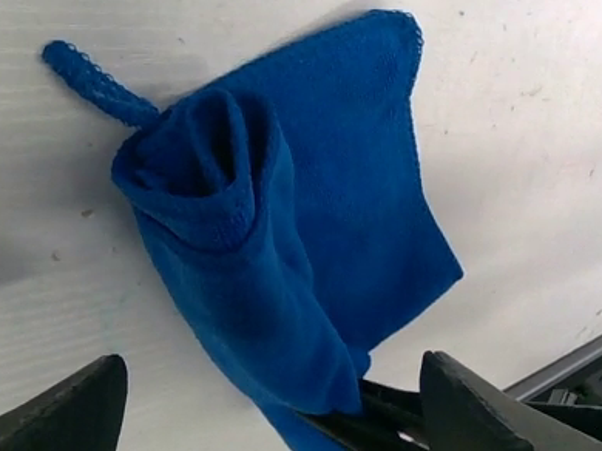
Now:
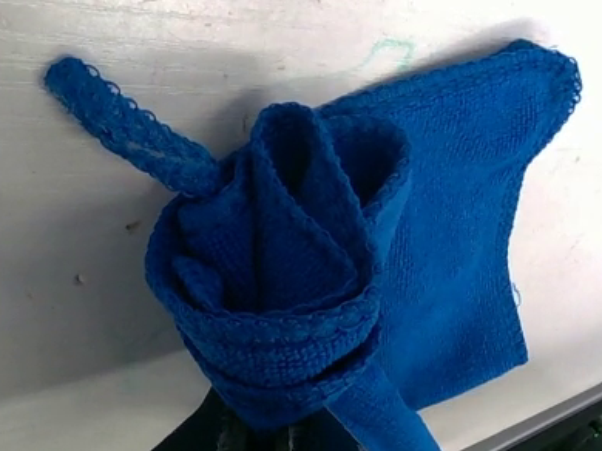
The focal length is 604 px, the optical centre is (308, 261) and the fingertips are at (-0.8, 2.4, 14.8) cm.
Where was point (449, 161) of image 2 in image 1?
[340, 105]
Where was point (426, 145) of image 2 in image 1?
[318, 93]
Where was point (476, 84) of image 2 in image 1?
[341, 41]
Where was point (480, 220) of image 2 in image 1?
[386, 156]
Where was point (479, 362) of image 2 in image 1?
[423, 283]
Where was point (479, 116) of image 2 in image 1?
[350, 65]
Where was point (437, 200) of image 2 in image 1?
[341, 139]
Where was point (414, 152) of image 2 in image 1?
[307, 100]
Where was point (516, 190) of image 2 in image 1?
[408, 129]
